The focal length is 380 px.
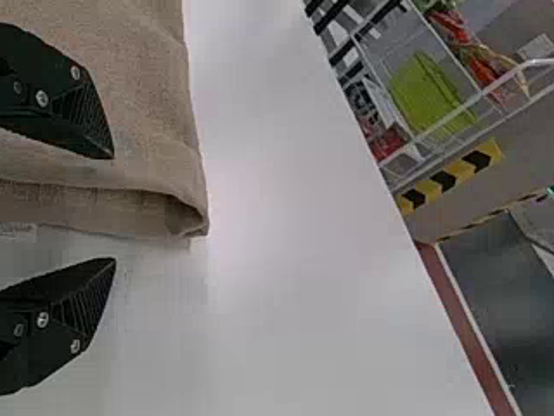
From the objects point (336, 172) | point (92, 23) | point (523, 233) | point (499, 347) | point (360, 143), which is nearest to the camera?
point (92, 23)

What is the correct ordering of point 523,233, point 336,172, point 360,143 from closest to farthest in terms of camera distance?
point 336,172
point 360,143
point 523,233

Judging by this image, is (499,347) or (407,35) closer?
(407,35)

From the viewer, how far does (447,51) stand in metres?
1.526

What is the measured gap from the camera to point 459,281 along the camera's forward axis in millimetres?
3131

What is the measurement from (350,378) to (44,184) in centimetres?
25.5

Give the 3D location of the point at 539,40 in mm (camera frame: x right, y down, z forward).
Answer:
(1292, -828, 1949)

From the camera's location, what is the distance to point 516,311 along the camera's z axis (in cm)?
368.9

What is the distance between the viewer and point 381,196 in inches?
21.33

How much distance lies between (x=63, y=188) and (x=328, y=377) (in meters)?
0.222

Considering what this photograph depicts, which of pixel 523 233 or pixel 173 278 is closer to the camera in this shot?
pixel 173 278

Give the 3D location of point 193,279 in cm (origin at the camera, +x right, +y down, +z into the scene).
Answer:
(-5.5, 4.7, 24.2)

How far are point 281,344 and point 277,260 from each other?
70mm

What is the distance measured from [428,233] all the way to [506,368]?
3.734ft

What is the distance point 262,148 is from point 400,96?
1464mm

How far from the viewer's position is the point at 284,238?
334 mm

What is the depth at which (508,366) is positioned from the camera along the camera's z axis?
9.384ft

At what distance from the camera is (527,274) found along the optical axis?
184.30 inches

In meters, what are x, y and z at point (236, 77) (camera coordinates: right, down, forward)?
(-0.048, -0.152, 0.433)

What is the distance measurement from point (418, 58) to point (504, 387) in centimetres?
229.0

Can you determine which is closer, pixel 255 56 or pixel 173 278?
pixel 173 278

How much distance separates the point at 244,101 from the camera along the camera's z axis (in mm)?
416

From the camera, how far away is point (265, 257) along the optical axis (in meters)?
0.303
